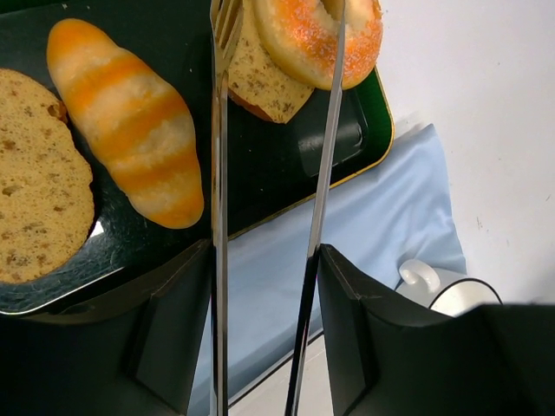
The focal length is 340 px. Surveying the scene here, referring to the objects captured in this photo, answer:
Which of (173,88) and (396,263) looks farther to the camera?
(396,263)

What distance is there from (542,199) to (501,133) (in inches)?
4.18

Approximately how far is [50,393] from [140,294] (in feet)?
0.123

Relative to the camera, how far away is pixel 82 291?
211mm

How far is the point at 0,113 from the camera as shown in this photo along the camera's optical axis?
6.75 inches

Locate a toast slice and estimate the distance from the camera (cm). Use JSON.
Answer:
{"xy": [264, 83], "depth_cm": 22.3}

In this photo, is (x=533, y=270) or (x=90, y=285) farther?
(x=533, y=270)

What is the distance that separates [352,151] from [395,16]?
129mm

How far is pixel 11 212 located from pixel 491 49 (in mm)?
433

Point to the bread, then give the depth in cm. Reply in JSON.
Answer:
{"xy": [290, 38], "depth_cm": 20.3}

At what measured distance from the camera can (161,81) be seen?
19.9 cm

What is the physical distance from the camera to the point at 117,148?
18.8cm

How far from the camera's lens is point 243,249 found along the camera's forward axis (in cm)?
22.7

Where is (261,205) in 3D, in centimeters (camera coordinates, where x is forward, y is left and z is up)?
(25.3, 1.2, 0.4)

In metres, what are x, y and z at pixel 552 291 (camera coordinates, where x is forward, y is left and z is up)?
(0.415, -0.339, -0.099)

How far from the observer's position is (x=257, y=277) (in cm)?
24.7

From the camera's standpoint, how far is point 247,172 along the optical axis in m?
0.249

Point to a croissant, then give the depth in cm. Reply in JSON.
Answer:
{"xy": [130, 117], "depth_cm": 18.4}

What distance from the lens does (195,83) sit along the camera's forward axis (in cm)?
23.1

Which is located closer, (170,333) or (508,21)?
(170,333)

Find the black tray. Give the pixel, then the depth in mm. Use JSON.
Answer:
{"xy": [286, 165], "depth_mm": 261}
